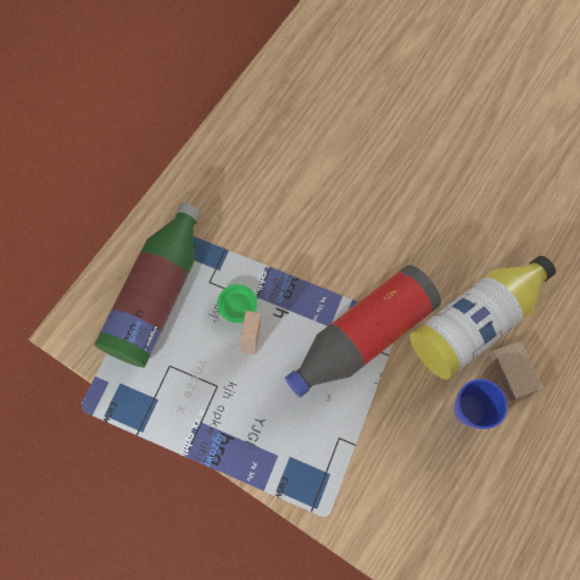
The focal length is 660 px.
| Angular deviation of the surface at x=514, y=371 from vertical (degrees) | 90 |
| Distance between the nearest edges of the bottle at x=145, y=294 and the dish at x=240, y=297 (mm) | 45 |
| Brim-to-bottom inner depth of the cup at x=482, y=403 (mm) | 45 |
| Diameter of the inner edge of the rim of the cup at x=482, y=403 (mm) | 51 |
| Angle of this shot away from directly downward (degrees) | 19 |
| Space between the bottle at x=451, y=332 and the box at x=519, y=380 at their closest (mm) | 10 |
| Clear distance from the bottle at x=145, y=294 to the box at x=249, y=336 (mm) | 88 |
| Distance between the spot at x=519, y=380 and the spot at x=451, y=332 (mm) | 115 |
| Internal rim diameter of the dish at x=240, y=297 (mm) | 42 |
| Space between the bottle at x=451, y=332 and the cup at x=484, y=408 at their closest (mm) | 17 |
